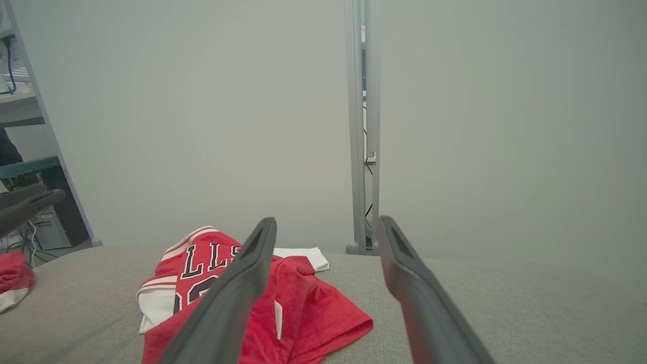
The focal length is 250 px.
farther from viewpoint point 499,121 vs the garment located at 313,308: point 499,121
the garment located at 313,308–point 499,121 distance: 0.556 m
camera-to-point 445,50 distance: 0.528 m
